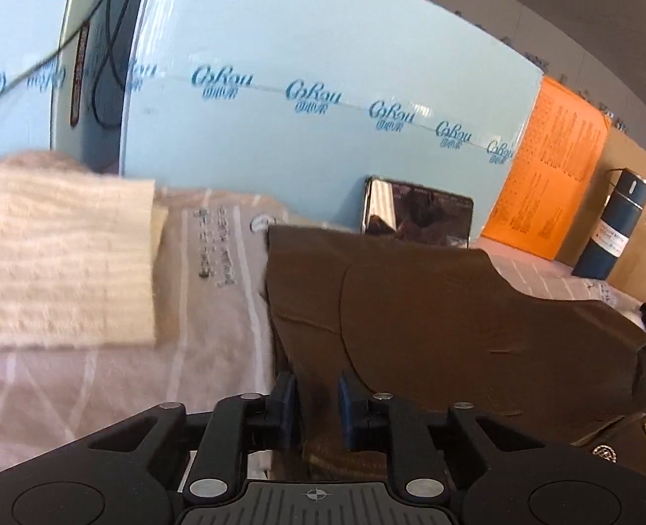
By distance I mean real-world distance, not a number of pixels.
spatial distance the spot at pixel <464, 109> to the spot at pixel <122, 165> = 35.8 centimetres
the pale blue box at pixel <317, 148> depth estimate = 34.3 centimetres
the bed at pixel <69, 395> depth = 13.6 centimetres
phone visible = true
